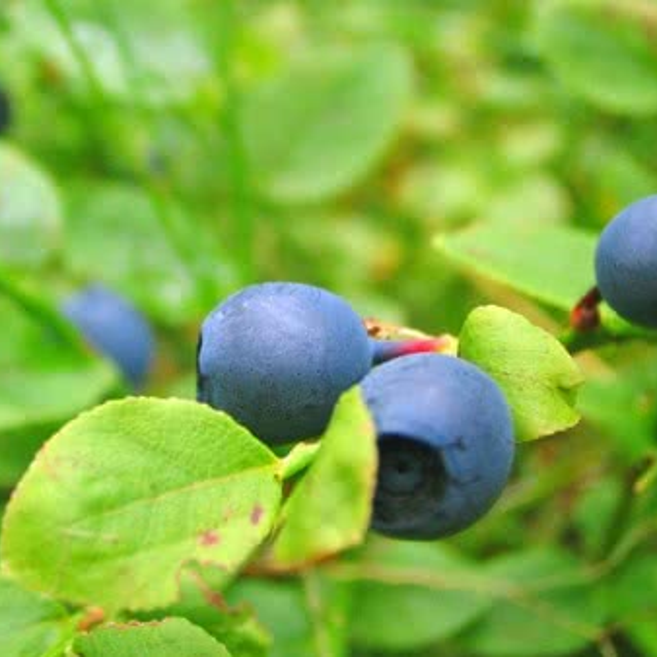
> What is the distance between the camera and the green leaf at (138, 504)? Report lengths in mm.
Close to 78 millimeters.
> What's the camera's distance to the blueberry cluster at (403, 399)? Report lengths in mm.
That's 75 millimeters.
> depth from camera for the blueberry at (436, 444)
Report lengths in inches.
That's 2.9 inches.
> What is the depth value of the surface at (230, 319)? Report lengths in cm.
8.2 centimeters from the camera.
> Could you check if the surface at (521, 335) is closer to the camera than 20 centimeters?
Yes.
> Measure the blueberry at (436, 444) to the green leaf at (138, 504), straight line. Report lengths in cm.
It's about 1.4 centimeters.
